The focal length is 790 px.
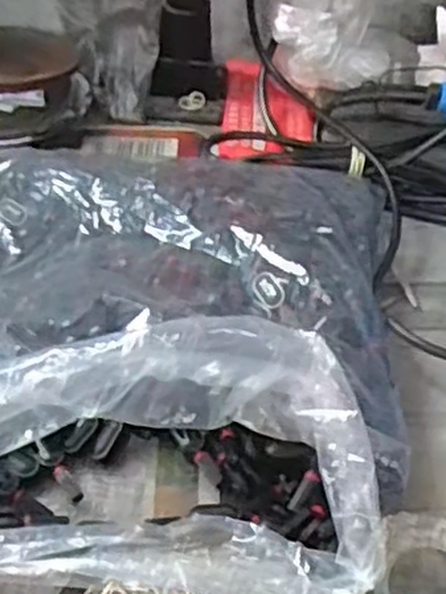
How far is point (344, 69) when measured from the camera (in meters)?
0.614

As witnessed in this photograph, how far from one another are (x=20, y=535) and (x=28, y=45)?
424 millimetres

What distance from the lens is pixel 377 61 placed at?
2.060 ft

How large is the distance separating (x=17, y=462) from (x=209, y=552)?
4.11 inches

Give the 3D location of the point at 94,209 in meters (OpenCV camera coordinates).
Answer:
(-0.078, -0.053, 0.482)

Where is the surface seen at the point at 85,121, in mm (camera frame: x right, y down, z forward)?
(-107, -135, 616)

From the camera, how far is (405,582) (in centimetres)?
29.4

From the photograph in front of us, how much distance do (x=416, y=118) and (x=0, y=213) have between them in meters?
0.305

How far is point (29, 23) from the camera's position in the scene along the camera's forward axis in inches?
25.33

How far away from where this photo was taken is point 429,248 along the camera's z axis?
53.3 cm

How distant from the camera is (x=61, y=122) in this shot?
606mm

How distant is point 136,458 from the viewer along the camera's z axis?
15.18 inches

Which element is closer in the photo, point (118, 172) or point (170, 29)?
point (118, 172)

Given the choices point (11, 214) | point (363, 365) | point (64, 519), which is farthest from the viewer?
point (11, 214)

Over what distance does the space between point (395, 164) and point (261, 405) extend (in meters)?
0.243

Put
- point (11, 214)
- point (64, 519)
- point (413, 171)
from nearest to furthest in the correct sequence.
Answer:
point (64, 519) → point (11, 214) → point (413, 171)

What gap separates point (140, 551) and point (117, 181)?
0.248m

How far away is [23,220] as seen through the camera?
47.8cm

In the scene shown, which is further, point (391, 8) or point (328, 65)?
point (391, 8)

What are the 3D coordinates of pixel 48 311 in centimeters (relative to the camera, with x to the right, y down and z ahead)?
(-9.4, 0.8, 42.1)

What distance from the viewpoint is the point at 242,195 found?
0.476 metres

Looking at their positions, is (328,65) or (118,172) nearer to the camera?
(118,172)

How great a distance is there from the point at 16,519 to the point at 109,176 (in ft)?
0.770
